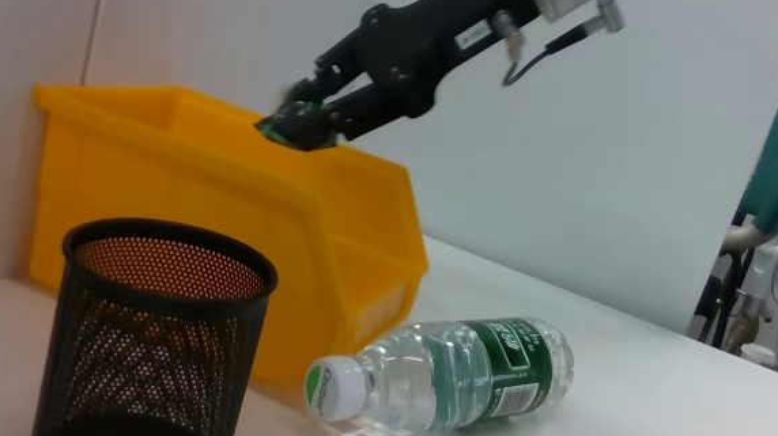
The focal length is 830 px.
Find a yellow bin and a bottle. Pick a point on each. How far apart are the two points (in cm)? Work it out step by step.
Yellow bin: at (172, 154), depth: about 44.8 cm
Bottle: at (431, 375), depth: about 44.2 cm
Offset in the image plane: about 18.3 cm
Depth offset = 44.8 - 44.2 = 0.6 cm
Total distance = sqrt(offset in the image plane^2 + depth offset^2) = sqrt(18.3^2 + 0.6^2) = 18.3 cm
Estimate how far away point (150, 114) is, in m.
0.558
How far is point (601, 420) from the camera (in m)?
0.555
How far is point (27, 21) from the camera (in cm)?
44.9
